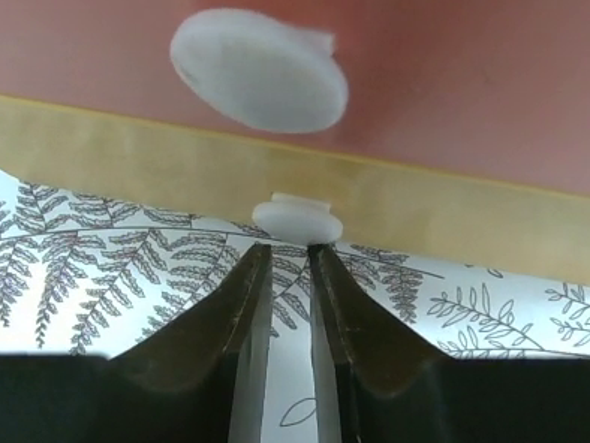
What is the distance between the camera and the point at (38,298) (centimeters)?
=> It's 17.9 centimeters away.
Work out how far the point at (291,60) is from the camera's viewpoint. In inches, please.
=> It's about 3.0 inches away.
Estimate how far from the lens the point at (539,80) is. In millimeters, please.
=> It's 75 millimeters away.
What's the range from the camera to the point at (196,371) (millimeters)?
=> The camera is 73 millimeters from the point at (196,371).
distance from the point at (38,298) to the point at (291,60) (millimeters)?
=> Straight line: 137 millimeters.
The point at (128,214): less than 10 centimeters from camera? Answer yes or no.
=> No.
